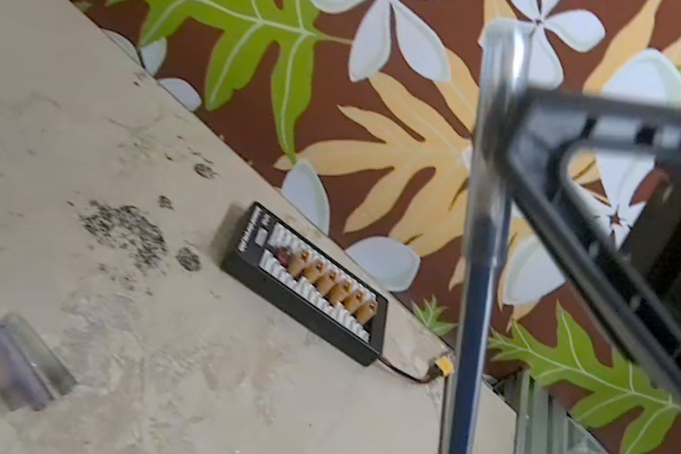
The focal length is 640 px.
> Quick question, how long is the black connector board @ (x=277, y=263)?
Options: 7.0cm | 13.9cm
13.9cm
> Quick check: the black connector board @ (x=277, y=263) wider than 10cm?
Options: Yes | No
No
